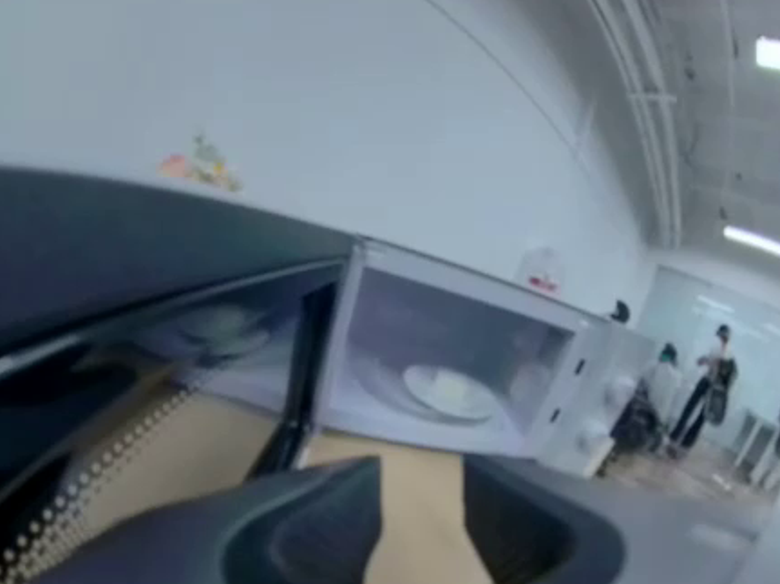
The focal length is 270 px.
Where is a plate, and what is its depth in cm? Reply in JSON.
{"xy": [451, 391], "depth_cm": 41.5}
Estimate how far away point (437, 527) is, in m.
0.24
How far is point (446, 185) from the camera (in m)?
1.17
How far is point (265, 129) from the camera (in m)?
0.68
